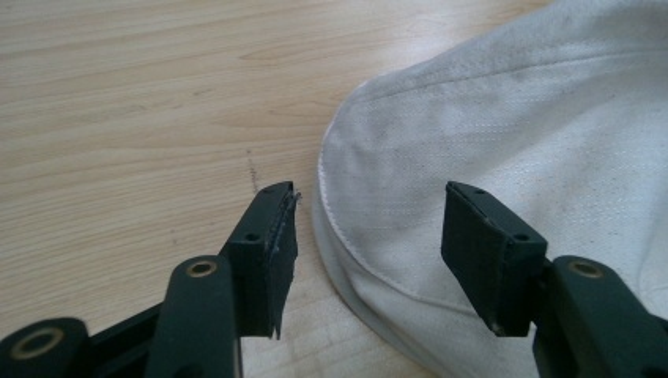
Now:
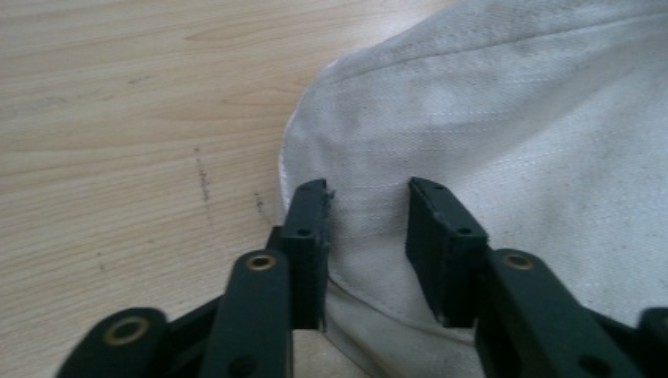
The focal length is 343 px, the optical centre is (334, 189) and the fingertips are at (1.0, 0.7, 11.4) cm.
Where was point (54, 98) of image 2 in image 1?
[136, 106]
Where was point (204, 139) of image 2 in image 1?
[254, 143]
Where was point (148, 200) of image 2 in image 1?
[210, 191]
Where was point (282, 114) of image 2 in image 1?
[319, 124]
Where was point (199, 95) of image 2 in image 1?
[250, 106]
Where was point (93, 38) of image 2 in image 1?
[165, 57]
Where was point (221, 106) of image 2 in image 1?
[268, 116]
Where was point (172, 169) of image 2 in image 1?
[228, 166]
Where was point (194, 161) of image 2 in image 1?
[246, 161]
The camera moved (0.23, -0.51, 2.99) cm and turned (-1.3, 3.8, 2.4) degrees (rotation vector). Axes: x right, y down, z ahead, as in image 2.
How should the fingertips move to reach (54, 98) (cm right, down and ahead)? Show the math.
Same point in image 1: (136, 106)
Lens distortion: small
With the camera's turn undone = (136, 106) rotated by (1.3, -3.8, -2.4) degrees = (99, 103)
Parallax in x = 99 − 54 = 45 px
Pixels from centre = 99 − 334 = -235 px
Depth = (focal length × move right − pixels from centre × move ahead) ÷ parallax = (343 × 0.23 − (-235) × 2.99) ÷ 45 = (78.89 − (-702.65)) ÷ 45 = 781.54 ÷ 45 = 17.4 cm
Right of the camera ≈ -14.4 cm
Down from the camera ≈ -4.7 cm
From the fingertips = (right, down, depth) − fingertips = (-14.4, -4.7, 17.4) − (1.0, 0.7, 11.4) = (-15.4, -5.4, 6.0) cm
Between the fingers? no
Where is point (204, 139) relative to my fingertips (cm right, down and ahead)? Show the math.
Same point in image 1: (254, 143)
Lens distortion: small
With the camera's turn undone = (254, 143) rotated by (1.3, -3.8, -2.4) degrees = (227, 138)
Parallax in x = 227 − 204 = 23 px
Pixels from centre = 227 − 334 = -107 px
Depth = (focal length × move right − pixels from centre × move ahead) ÷ parallax = (343 × 0.23 − (-107) × 2.99) ÷ 23 = (78.89 − (-319.93)) ÷ 23 = 398.82 ÷ 23 = 17.3 cm
Right of the camera = (x − centre x) × depth ÷ focal length = (204 − 334) × 17.3 ÷ 343 = -6.6 cm
Down from the camera = (y − centre y) × depth ÷ focal length = (139 − 189) × 17.3 ÷ 343 = -2.5 cm
From the fingertips = (right, down, depth) − fingertips = (-6.6, -2.5, 17.3) − (1.0, 0.7, 11.4) = (-7.6, -3.2, 5.9) cm
Between the fingers? no
